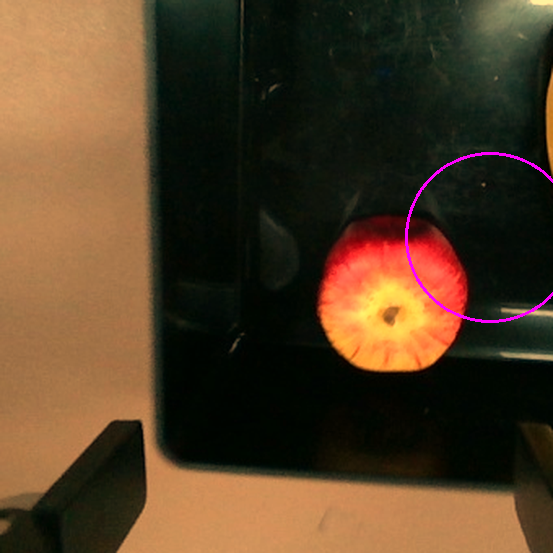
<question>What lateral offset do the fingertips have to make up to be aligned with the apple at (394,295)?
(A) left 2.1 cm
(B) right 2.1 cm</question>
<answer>(B)</answer>
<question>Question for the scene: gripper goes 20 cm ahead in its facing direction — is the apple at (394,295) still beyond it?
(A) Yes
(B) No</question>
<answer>(B)</answer>
